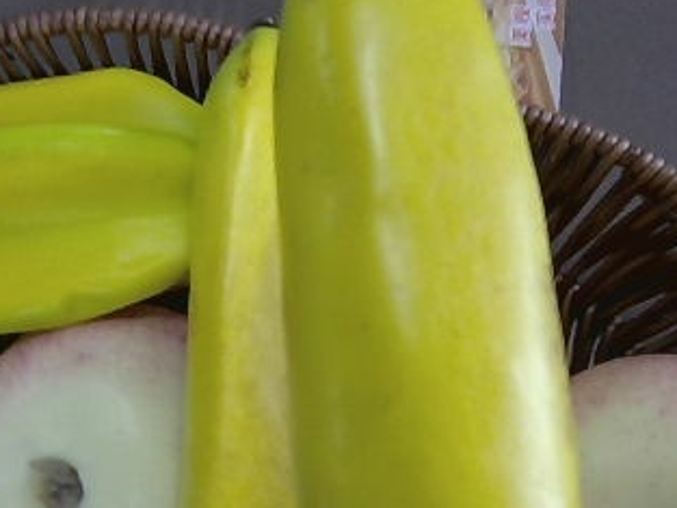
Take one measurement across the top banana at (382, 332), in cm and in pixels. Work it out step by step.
Physical span ≈ 3.6 cm
Edges: (289, 341), (556, 317)
Span in the image = √((556 - 289)² + (341 - 317)²) = 268 px
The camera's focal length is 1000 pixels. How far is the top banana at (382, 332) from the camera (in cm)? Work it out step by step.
Depth = focal length · physical span / span in the image = 1000 · 3.6 / 268 = 13.4 cm
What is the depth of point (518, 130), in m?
0.14
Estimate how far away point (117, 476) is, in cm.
22.3
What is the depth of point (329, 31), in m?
0.13
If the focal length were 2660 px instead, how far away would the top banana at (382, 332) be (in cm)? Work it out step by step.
Depth = focal length · physical span / span in the image = 2660 · 3.6 / 268 = 35.7 cm
